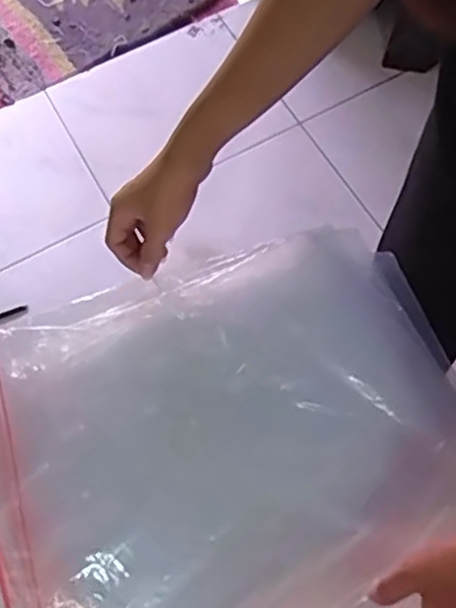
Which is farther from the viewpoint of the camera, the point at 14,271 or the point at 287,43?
the point at 14,271

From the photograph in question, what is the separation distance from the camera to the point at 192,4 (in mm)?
1535

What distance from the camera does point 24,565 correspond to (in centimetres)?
48.9

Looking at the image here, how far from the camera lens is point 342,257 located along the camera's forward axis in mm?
615

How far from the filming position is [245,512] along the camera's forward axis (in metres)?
0.525

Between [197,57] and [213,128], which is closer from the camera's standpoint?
[213,128]

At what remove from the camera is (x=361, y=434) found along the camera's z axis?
0.556 metres

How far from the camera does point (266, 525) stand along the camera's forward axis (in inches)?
20.63

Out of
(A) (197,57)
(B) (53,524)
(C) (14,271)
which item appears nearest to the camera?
(B) (53,524)

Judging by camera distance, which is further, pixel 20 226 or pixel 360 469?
pixel 20 226

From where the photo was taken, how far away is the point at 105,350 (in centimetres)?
55.4

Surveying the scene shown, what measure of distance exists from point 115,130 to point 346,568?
101.1cm

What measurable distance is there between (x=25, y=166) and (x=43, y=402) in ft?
2.721

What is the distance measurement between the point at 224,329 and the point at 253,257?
0.072 metres

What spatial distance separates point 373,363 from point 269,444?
11.2 centimetres

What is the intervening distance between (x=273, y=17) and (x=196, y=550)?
0.373m

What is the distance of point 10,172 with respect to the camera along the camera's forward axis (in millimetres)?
1243

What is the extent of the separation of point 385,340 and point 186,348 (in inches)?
6.63

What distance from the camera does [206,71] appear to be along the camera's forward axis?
1385 mm

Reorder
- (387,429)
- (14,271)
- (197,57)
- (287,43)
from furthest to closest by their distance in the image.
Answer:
(197,57), (14,271), (387,429), (287,43)

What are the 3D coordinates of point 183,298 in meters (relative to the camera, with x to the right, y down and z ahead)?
(-0.038, -0.006, 0.570)

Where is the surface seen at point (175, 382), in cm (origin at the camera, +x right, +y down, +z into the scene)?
(-4.3, 6.2, 54.8)

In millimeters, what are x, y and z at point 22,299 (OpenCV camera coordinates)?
(-357, -9, 1160)
